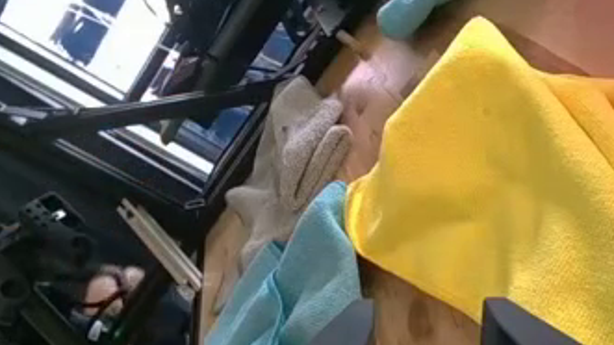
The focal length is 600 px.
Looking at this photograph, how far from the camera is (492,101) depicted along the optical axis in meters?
0.305

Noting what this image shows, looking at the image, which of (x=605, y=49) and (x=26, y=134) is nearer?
(x=605, y=49)

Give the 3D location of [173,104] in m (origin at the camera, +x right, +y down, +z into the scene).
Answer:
(-0.151, -0.076, 0.724)

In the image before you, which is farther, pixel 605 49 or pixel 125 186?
pixel 125 186

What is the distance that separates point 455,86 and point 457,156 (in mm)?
38

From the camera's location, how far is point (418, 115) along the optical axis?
342 mm

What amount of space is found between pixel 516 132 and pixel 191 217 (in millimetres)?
555

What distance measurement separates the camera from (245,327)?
42.7 centimetres

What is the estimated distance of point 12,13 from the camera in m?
2.797

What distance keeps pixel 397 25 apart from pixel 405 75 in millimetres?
45

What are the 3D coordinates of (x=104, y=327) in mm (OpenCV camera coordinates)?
(-280, 218, 862)

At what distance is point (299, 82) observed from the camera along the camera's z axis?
632 millimetres

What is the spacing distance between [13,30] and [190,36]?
241.8 cm

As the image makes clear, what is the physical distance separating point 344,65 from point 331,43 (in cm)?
5.6

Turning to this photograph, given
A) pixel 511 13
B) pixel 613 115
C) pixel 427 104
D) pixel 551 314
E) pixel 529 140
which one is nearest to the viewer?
pixel 551 314

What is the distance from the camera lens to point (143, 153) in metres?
0.798

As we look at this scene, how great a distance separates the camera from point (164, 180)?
79.4 cm

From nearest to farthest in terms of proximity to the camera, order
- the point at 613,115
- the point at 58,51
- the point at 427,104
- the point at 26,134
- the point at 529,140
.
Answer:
the point at 613,115 < the point at 529,140 < the point at 427,104 < the point at 26,134 < the point at 58,51

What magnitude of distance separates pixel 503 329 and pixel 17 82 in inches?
107.75

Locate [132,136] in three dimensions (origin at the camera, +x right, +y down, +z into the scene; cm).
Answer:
(-21.6, -4.4, 79.1)

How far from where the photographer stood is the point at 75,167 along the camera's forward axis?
730mm

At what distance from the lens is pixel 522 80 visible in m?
0.287

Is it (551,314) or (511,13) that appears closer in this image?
(551,314)
